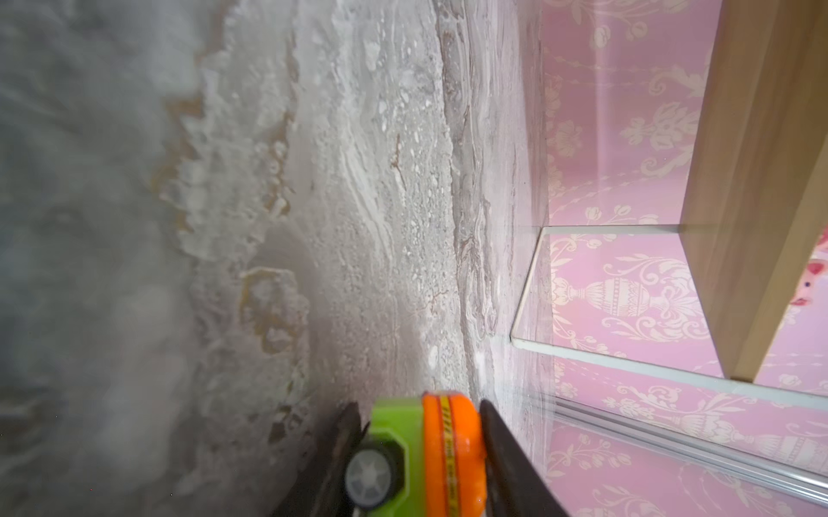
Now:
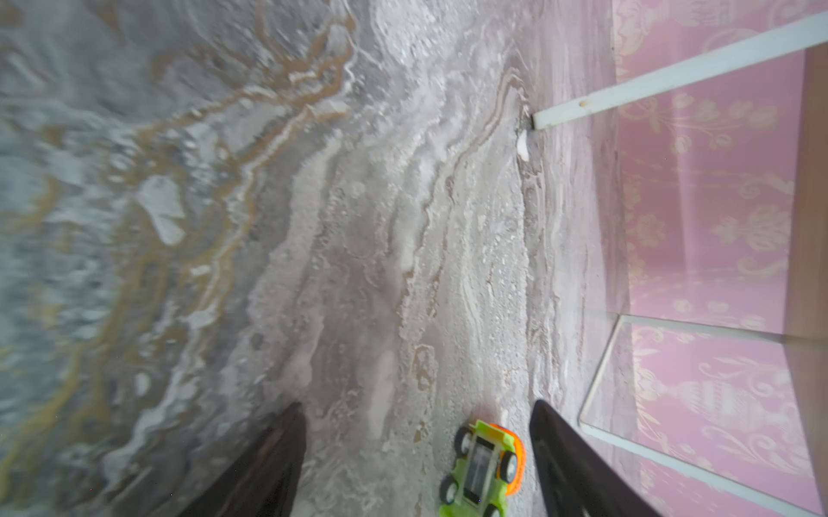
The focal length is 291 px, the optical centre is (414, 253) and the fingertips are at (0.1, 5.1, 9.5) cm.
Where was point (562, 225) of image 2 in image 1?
[490, 110]
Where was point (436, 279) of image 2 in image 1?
[280, 138]
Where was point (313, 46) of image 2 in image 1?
out of view
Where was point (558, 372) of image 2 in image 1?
[491, 289]
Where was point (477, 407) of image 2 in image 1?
[392, 353]
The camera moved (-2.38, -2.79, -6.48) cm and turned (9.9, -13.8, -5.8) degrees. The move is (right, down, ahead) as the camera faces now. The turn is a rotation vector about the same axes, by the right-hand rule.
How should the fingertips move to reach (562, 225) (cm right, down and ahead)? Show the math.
Same point in image 1: (490, 110)
Lens distortion: small, but non-square pixels can throw off triangulation
Depth ≈ 26.6 cm
Right of the camera ≈ 13.6 cm
Down from the camera ≈ -2.4 cm
Offset = (right, down, depth) - fingertips = (13.6, -2.4, 26.6) - (0.1, 5.1, 9.5) = (13.5, -7.5, 17.1) cm
Between the fingers? no
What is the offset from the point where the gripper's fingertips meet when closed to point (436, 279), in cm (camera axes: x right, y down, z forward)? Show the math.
Same point in image 1: (280, 138)
Lens distortion: small
Corrected for the turn = (280, 138) rotated by (-9.9, 13.8, 5.8) degrees = (371, 191)
Shift in y = 191 - 279 = -88 px
Pixels from centre = 191 - 253 = -62 px
Depth = (focal length * move down - pixels from centre * move ahead) / shift = (291 * (-2.79) - (-62) * (-6.48)) / (-88) = (-811.89 - 401.76) / (-88) = -1213.65 / (-88) = 13.8 cm
Right of the camera = (x - centre x) * depth / focal length = (436 - 414) * 13.8 / 291 = 1.0 cm
Down from the camera = (y - centre y) * depth / focal length = (279 - 253) * 13.8 / 291 = 1.2 cm
Offset = (right, down, depth) - fingertips = (1.0, 1.2, 13.8) - (0.1, 5.1, 9.5) = (0.9, -3.9, 4.3) cm
Between the fingers? no
